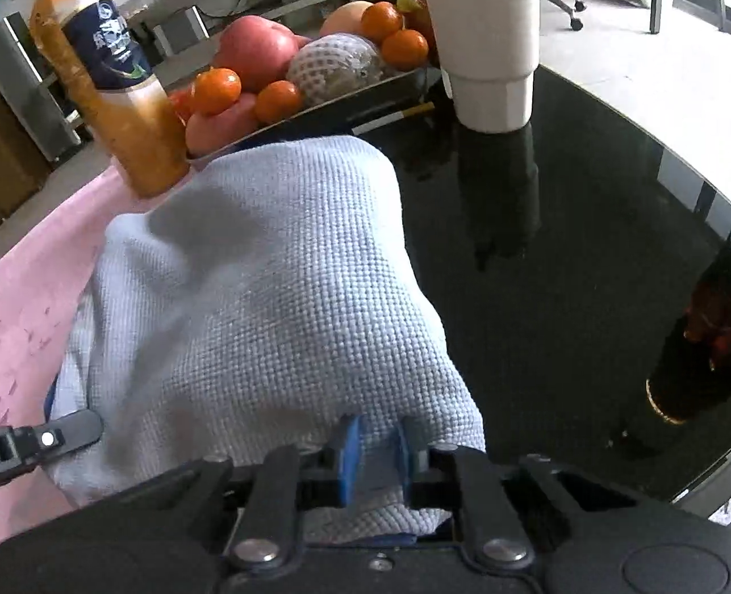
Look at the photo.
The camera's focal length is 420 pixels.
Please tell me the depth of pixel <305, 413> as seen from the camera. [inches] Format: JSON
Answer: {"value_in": 5.7}
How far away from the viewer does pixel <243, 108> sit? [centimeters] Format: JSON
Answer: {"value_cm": 34.3}
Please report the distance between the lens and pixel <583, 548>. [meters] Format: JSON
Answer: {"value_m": 0.049}
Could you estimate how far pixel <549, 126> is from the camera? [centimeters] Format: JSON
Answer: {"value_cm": 32.3}
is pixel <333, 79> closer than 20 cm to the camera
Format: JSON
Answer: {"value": false}
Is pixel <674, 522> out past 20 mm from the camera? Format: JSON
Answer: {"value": true}
